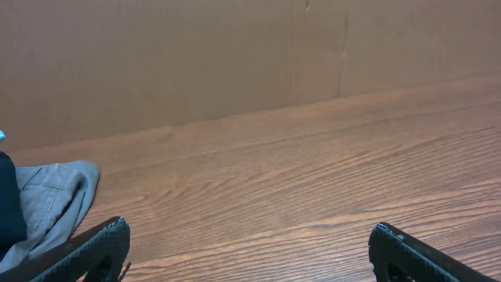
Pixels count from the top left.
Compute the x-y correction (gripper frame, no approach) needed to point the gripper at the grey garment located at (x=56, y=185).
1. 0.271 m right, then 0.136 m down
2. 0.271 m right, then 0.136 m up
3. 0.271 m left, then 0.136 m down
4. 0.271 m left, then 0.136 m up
3
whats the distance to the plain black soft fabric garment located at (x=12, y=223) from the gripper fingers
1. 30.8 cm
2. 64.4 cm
1
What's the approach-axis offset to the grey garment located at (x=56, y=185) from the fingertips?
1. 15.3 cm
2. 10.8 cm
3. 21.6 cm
3
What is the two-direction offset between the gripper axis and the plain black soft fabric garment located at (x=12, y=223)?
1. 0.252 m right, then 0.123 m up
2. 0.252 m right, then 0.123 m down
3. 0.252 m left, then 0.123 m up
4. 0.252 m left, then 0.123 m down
4
